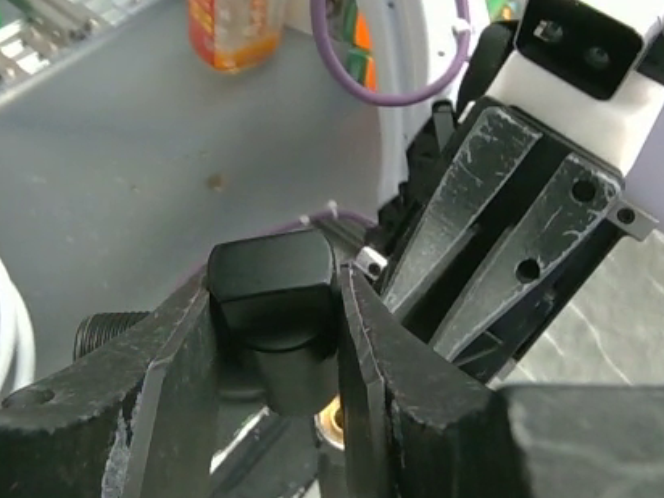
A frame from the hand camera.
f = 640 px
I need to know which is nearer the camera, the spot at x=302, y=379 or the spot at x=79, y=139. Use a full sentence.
Comparing the spot at x=302, y=379 with the spot at x=79, y=139, the nearer to the camera is the spot at x=302, y=379.
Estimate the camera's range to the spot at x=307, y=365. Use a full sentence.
Along the camera's viewing axis, the spot at x=307, y=365 is 9.1 cm out.
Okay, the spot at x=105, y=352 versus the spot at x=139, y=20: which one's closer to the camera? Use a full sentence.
Looking at the spot at x=105, y=352 and the spot at x=139, y=20, the camera sits closer to the spot at x=105, y=352.
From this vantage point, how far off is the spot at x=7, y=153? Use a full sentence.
The spot at x=7, y=153 is at a depth of 61.0 cm.
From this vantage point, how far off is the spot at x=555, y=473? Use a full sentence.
The distance from the camera to the spot at x=555, y=473 is 3.2 cm.
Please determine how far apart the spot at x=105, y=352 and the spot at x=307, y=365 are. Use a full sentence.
distance from the spot at x=105, y=352 to the spot at x=307, y=365 is roughly 3.0 cm
